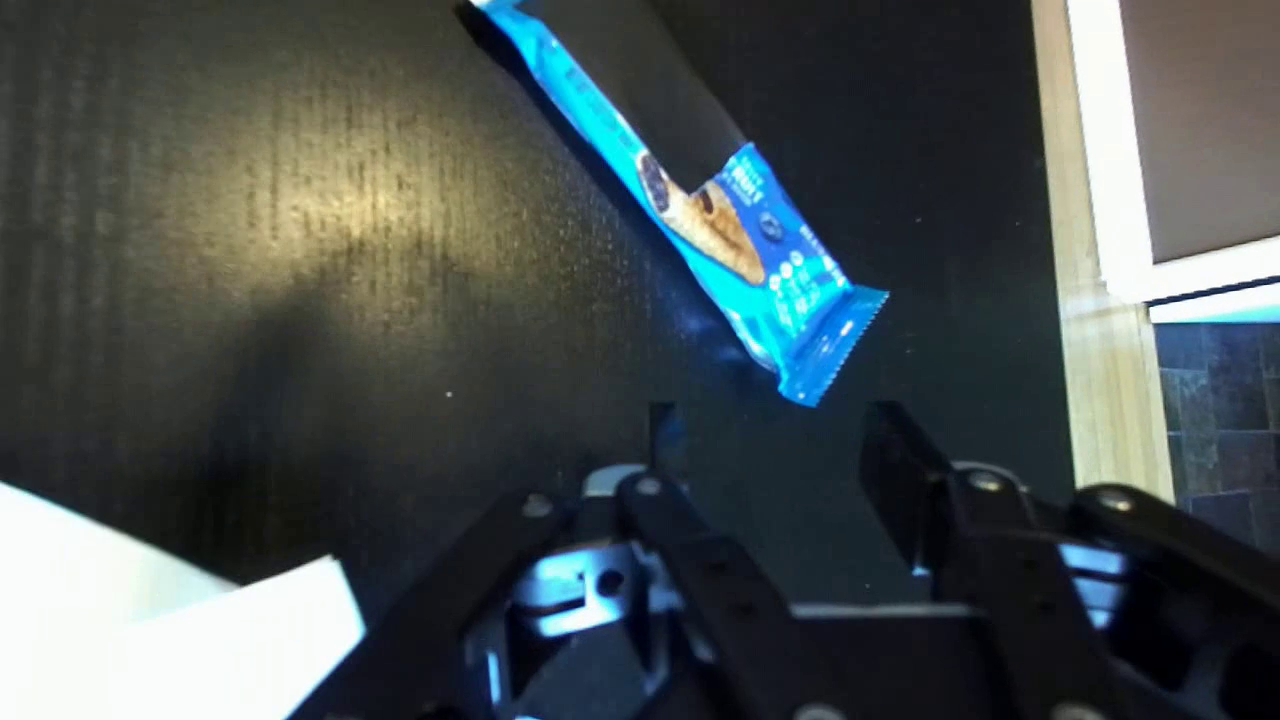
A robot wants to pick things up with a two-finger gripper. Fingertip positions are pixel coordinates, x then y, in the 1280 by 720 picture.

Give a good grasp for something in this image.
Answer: [[805, 309], [859, 363]]

